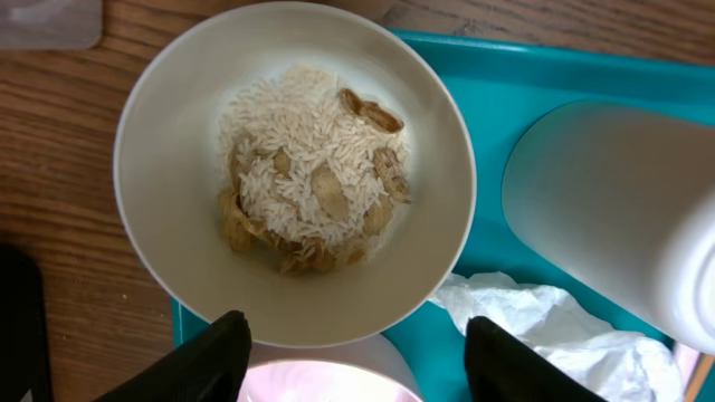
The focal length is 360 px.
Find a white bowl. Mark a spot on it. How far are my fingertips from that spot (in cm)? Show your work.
Where the fingertips would meet: pixel (354, 330), depth ≈ 9.5 cm
White bowl: pixel (324, 310), depth ≈ 15.1 cm
Ahead = object depth - fingertip depth = 15.1 - 9.5 = 5.6 cm
Right of the fingertips ≈ -1.3 cm
Down from the fingertips ≈ 1.2 cm
Distance = sqrt(ahead^2 + right^2 + down^2) = sqrt(5.6^2 + (-1.3)^2 + 1.2^2) = 5.9 cm
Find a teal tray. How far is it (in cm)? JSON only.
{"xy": [509, 79], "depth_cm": 15.2}
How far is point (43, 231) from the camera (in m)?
0.176
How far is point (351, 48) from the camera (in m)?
0.131
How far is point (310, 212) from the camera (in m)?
0.151
